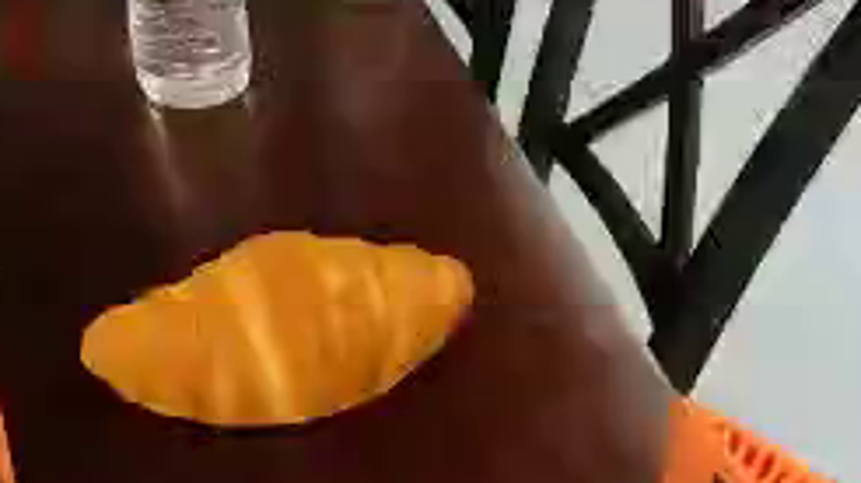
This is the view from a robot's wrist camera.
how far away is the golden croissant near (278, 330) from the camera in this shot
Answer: 28.4 cm
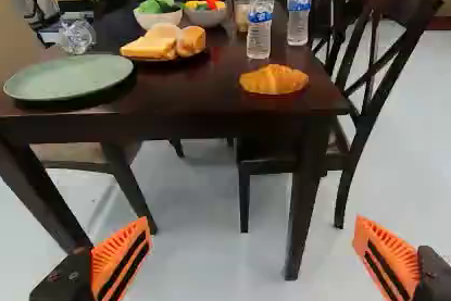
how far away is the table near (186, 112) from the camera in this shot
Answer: 48.9 cm
